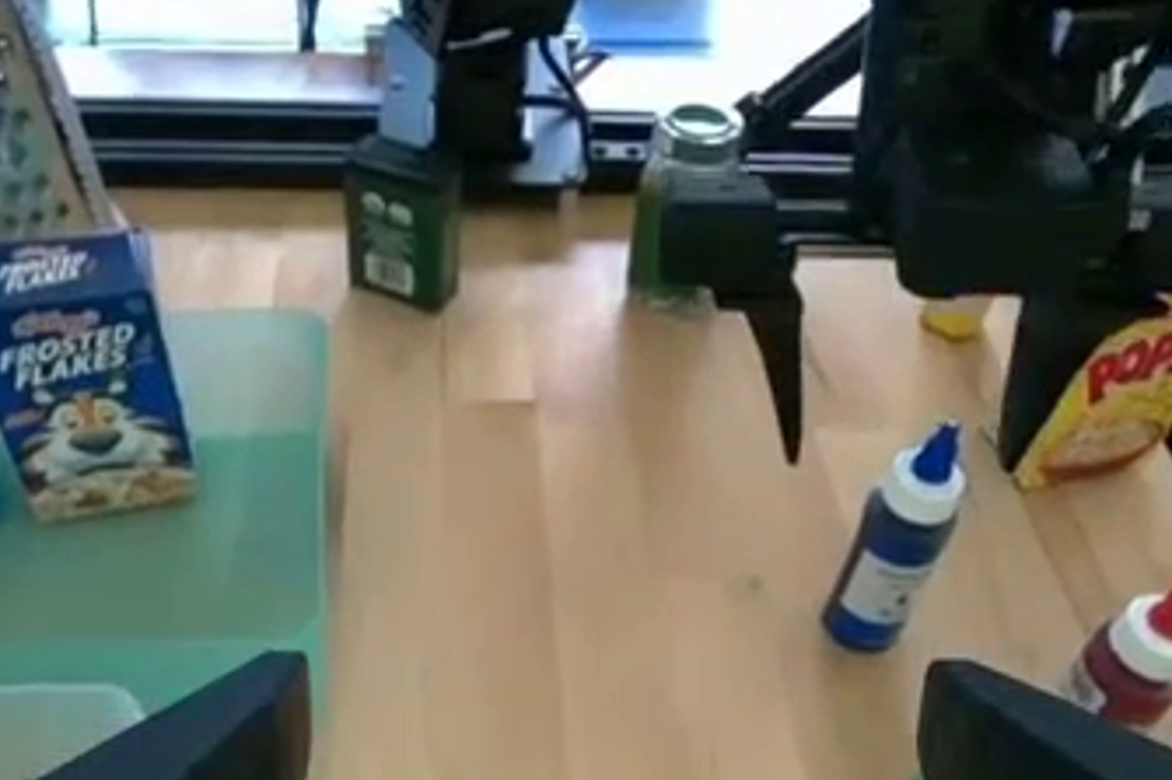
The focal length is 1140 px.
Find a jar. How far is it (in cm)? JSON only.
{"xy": [694, 131], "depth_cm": 58.0}
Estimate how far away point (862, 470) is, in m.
0.564
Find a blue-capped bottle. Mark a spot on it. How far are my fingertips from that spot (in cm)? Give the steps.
Where the fingertips would meet: at (612, 706), depth ≈ 11.0 cm
Blue-capped bottle: at (911, 501), depth ≈ 42.5 cm
Forward = object depth - fingertip depth = 42.5 - 11.0 = 31.5 cm
Right of the fingertips ≈ 14.2 cm
Down from the fingertips ≈ -2.1 cm
Straight-line distance = √(forward² + right² + down²) = √(31.5² + 14.2² + (-2.1)²) = 34.6 cm
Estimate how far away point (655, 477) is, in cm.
55.2
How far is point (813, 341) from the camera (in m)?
0.631
